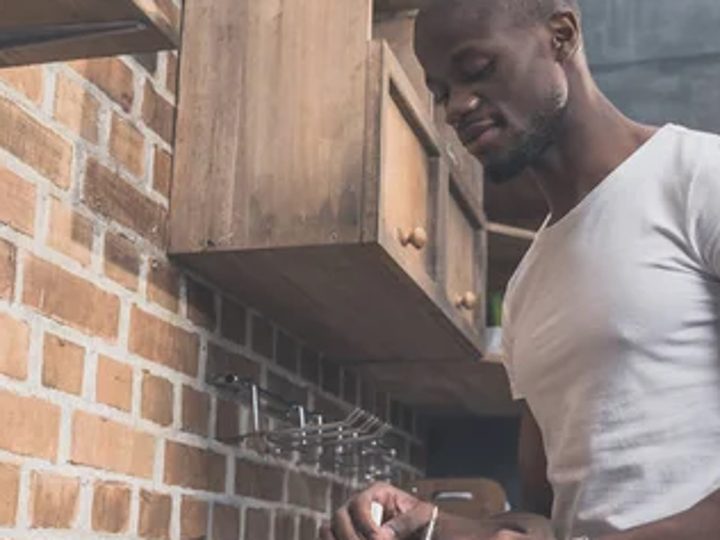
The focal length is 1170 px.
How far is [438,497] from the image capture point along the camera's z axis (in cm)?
236

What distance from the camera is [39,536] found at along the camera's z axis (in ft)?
4.48

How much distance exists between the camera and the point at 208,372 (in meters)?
1.86

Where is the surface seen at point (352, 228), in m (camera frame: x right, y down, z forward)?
(-0.01, -0.06, 1.68)

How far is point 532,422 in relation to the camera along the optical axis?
1697 mm

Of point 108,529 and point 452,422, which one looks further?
point 452,422

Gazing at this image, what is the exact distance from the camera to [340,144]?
1733 mm

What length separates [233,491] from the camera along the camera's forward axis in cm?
196

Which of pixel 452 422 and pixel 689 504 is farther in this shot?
pixel 452 422

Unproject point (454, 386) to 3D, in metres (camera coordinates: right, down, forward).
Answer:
(0.23, 0.28, 2.81)

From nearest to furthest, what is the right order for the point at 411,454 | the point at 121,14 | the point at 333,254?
the point at 121,14, the point at 333,254, the point at 411,454

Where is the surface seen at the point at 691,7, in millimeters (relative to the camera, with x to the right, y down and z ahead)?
(1036, -817, 3680)

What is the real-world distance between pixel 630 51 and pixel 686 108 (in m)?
0.26

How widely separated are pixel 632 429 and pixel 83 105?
809 millimetres

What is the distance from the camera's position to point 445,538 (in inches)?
52.0

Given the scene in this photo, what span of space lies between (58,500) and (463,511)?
1.55m

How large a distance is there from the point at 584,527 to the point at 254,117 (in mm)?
834

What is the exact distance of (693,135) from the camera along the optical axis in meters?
1.32

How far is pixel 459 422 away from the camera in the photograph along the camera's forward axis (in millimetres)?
3398

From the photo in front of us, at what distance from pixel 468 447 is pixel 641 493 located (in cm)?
218

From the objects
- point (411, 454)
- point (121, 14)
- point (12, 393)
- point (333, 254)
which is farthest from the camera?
point (411, 454)

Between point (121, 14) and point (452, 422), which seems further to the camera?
point (452, 422)

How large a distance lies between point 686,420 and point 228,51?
3.16ft
